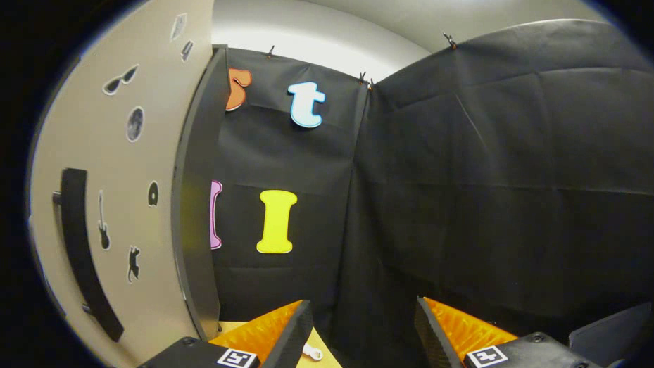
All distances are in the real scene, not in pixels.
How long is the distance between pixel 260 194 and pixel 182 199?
0.517m

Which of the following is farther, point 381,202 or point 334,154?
point 334,154

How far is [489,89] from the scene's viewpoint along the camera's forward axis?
48.8 cm

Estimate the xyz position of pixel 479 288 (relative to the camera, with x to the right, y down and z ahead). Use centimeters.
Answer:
(39.7, 31.4, 43.6)

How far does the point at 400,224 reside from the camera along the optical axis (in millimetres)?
766

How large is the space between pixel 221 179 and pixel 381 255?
706 mm

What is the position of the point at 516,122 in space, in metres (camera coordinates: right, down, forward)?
(0.477, -0.199, 0.414)

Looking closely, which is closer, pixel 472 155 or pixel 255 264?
pixel 472 155

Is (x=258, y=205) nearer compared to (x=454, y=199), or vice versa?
(x=454, y=199)

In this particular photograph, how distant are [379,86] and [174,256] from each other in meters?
1.154

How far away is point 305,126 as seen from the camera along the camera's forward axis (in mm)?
957

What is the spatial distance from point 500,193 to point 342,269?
0.808 metres

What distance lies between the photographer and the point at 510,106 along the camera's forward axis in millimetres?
430

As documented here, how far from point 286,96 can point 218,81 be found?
0.521 m

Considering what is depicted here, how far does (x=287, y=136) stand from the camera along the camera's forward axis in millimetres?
933

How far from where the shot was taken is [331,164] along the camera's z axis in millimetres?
1024

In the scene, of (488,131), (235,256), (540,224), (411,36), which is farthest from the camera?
(411,36)

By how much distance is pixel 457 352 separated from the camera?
2.27 inches

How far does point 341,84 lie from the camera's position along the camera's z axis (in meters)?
1.072

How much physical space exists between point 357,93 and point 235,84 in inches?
24.75

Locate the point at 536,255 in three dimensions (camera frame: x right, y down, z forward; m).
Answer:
(0.471, 0.176, 0.322)

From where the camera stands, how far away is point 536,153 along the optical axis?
363 millimetres

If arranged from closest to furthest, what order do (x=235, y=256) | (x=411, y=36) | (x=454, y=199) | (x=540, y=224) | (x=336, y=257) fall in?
(x=540, y=224)
(x=454, y=199)
(x=235, y=256)
(x=336, y=257)
(x=411, y=36)
